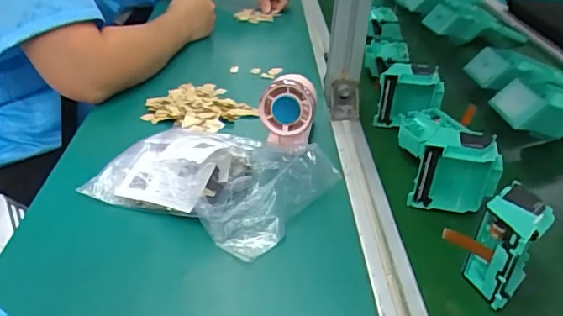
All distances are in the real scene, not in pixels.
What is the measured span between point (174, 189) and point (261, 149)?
0.104 metres

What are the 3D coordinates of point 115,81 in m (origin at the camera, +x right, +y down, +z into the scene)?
(-0.210, -0.097, 0.628)

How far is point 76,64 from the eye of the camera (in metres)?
0.579

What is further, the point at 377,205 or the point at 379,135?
the point at 379,135

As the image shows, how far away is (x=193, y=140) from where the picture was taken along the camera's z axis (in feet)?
1.518

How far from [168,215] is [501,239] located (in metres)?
0.279

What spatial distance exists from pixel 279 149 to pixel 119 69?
260 mm

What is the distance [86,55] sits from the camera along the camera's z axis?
0.579 meters

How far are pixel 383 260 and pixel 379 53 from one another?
17.36 inches

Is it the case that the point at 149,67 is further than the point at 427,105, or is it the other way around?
the point at 149,67

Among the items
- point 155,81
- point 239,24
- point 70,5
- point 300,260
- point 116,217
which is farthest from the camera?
point 239,24

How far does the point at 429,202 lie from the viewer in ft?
1.645

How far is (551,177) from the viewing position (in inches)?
23.01

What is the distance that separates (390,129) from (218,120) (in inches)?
8.64

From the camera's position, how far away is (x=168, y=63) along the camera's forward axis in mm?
755

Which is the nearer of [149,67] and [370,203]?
[370,203]

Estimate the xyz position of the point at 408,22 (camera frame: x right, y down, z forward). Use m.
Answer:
(0.250, -0.266, 0.972)

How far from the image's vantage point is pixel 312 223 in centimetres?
44.6

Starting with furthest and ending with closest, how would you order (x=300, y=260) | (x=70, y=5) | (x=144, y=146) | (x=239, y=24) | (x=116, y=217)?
(x=239, y=24) → (x=70, y=5) → (x=144, y=146) → (x=116, y=217) → (x=300, y=260)

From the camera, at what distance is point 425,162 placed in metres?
0.474

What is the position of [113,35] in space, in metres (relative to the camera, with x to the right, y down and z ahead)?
(-0.212, -0.155, 0.628)

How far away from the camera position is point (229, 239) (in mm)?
424

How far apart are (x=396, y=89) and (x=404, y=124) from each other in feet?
0.211
